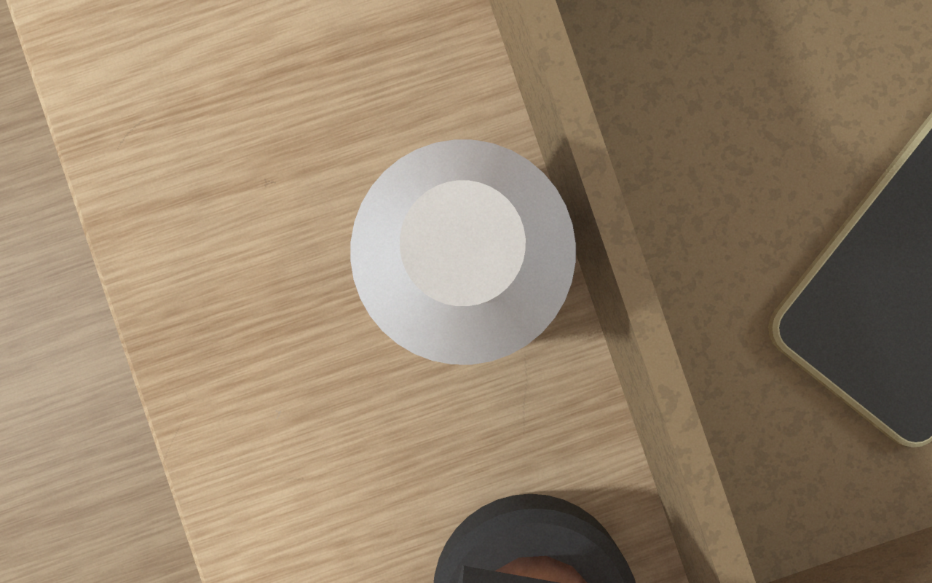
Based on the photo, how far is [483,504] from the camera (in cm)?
37.8

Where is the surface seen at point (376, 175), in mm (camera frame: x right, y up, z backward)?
(-33, 43, -379)

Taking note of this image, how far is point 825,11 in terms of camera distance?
1.237 ft

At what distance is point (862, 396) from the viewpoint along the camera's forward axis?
367 millimetres

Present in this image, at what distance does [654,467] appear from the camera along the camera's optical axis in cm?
36.2

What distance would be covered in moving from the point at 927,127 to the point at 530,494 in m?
0.197

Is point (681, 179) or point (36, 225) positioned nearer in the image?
point (681, 179)

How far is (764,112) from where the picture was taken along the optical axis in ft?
1.236

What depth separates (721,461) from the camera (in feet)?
1.232

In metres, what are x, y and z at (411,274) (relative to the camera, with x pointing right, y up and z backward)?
(-0.013, 0.004, -0.241)

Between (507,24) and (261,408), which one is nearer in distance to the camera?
(507,24)

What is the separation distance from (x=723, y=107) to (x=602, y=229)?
104mm

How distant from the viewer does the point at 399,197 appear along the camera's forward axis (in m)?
0.269

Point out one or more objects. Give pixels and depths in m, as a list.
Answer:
- bottle (462, 251): 0.241 m

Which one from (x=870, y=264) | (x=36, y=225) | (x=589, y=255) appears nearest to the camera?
(x=589, y=255)

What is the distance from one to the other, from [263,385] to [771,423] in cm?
18.9

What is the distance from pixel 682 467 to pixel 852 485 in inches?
4.25

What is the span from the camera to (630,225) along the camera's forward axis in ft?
0.998
